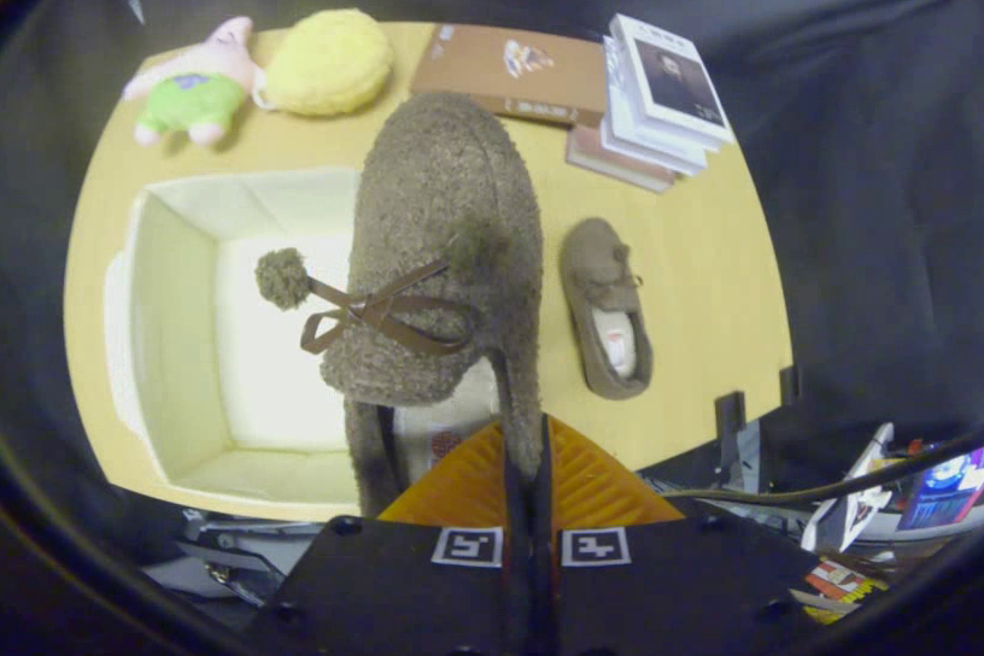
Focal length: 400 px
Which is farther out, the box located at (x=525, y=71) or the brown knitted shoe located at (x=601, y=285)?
box

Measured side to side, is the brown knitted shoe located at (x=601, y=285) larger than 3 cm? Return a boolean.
True

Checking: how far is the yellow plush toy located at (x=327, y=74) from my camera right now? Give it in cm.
34.8

